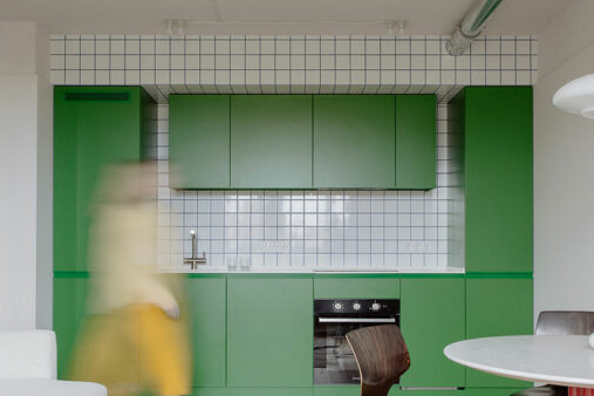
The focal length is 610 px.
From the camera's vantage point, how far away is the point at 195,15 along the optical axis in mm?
4131

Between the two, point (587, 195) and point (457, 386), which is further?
point (457, 386)

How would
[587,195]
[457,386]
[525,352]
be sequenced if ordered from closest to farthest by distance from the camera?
[525,352] < [587,195] < [457,386]

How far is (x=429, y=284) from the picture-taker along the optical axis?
4.22 metres

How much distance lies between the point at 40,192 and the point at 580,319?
11.3 feet

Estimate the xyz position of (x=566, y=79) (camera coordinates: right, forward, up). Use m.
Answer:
(1.67, 3.72, 0.73)

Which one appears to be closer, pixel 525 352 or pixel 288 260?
pixel 525 352

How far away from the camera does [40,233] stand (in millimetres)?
4201

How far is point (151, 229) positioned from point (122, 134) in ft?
2.30

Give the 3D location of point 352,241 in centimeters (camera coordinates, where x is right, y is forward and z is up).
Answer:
(44, 478, -35)

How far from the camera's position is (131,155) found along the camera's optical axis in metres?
4.39

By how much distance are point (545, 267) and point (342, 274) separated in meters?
1.38

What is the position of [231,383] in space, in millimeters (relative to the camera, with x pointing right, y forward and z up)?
(-460, 4222, -1308)

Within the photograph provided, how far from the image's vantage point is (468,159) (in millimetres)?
4255

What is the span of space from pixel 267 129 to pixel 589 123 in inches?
86.1

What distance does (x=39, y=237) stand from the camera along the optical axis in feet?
13.7

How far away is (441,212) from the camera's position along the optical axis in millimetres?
4786

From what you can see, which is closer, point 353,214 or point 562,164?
point 562,164

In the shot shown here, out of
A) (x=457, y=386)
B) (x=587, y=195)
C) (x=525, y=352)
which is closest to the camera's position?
(x=525, y=352)

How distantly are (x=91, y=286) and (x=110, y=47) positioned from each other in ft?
5.56

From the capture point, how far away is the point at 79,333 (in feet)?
13.9

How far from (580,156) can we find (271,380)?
8.22 ft

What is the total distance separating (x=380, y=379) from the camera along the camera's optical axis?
208 cm
